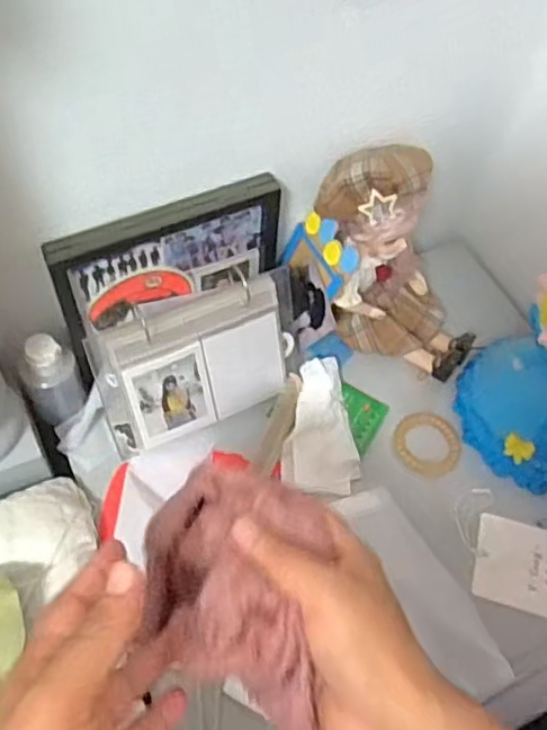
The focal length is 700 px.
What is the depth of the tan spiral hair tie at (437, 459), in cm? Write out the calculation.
Endpoints: (391, 445), (462, 445)
Actual size ≈ 6.1 cm
Size in the image = 462 − 391 = 71 px
Distance from the camera = focal length × actual size ÷ size in the image = 700 × 6.1 ÷ 71 = 60.1 cm
